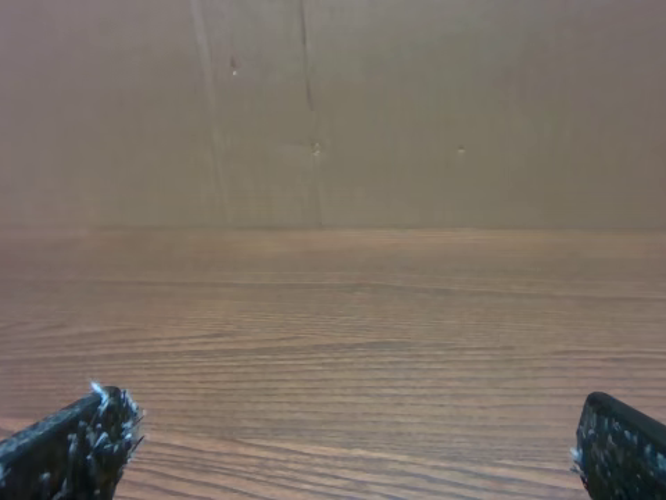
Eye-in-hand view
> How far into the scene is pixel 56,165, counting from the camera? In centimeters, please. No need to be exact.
72 centimeters.
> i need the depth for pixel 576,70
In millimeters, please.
497 millimeters.
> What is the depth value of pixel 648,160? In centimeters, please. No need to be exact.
52 centimeters.
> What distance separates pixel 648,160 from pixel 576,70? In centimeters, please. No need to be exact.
14 centimeters.
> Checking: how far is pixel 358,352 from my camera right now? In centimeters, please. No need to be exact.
40 centimeters.
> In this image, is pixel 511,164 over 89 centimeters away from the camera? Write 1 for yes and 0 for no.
0
